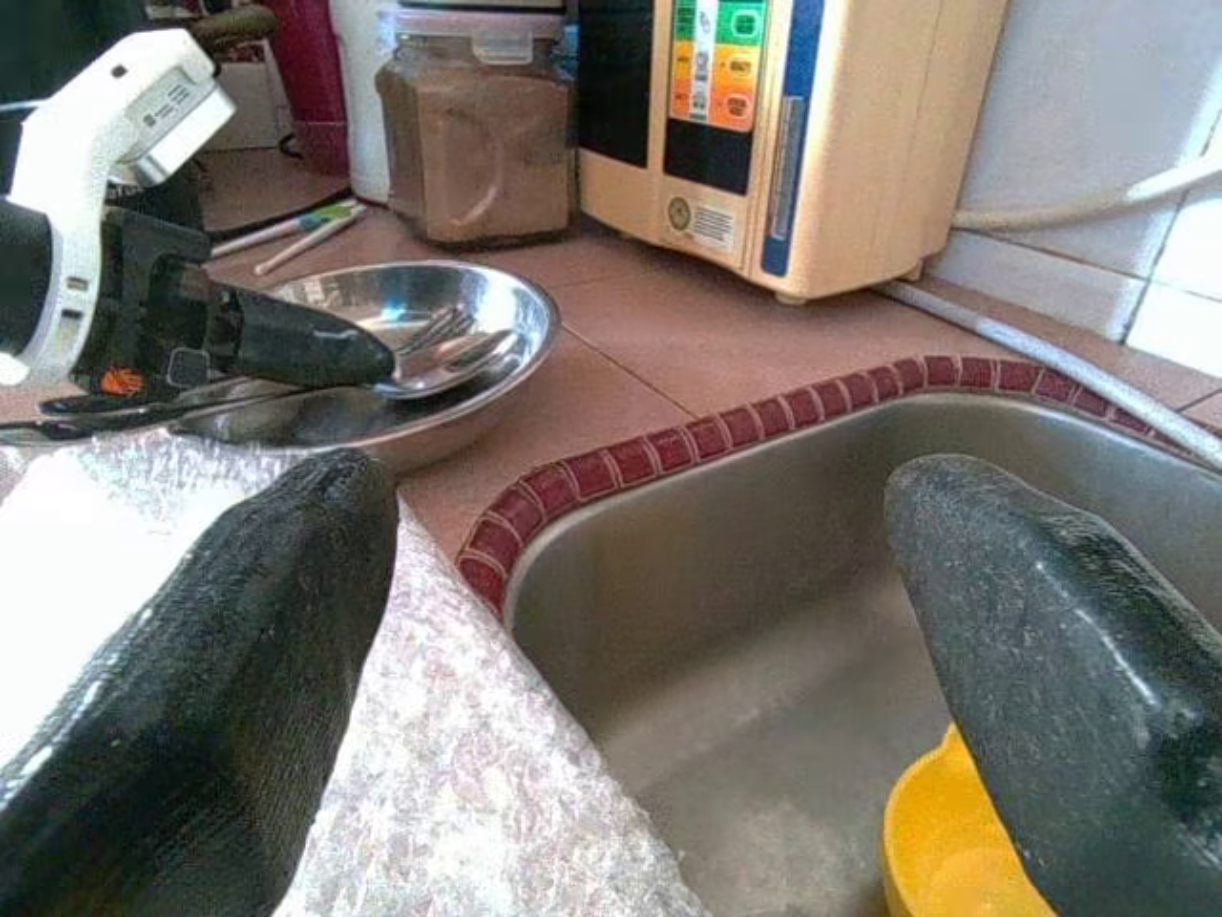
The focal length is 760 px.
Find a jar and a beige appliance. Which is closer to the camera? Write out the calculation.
Jar: at (478, 100), depth: about 46.6 cm
Beige appliance: at (783, 142), depth: about 37.6 cm
Compare the depths: 37.6 < 46.6
Closer: beige appliance
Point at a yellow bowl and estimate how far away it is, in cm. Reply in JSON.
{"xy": [951, 864], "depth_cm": 29.2}
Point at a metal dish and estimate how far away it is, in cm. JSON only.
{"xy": [392, 300], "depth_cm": 34.7}
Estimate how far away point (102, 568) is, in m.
0.194
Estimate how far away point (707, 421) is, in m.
0.331
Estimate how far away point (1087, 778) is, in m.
0.063
